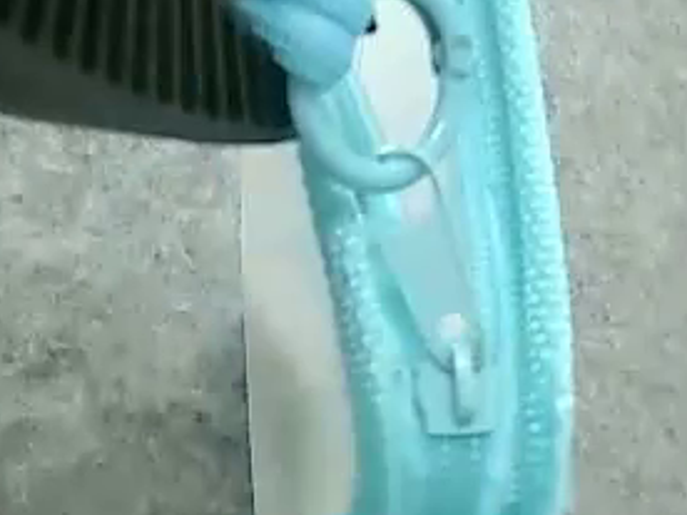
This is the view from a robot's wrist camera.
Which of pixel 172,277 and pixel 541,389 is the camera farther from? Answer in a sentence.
Pixel 172,277 is the farther one.
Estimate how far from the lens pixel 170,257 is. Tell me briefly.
324 millimeters, roughly.
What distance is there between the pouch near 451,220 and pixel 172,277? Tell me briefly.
Estimated: 187 millimeters.
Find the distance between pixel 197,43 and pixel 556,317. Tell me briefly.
Estimated: 60 millimeters.
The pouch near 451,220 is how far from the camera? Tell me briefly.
Depth: 144 millimeters.
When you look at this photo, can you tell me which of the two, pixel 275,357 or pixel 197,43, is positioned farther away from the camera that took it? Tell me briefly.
pixel 275,357
